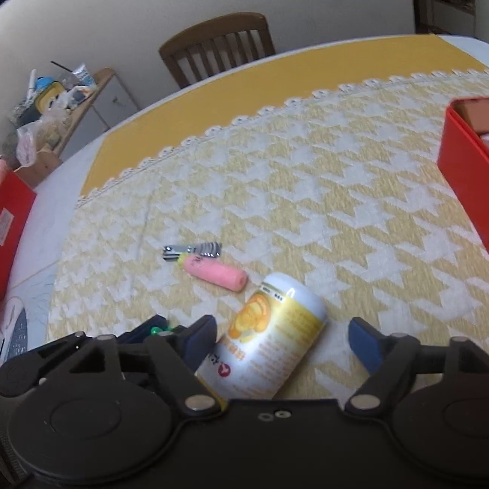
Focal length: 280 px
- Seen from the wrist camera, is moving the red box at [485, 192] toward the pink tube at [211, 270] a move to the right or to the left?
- left
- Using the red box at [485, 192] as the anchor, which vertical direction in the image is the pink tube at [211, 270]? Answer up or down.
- down
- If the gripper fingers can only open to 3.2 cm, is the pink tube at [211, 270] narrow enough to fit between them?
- yes
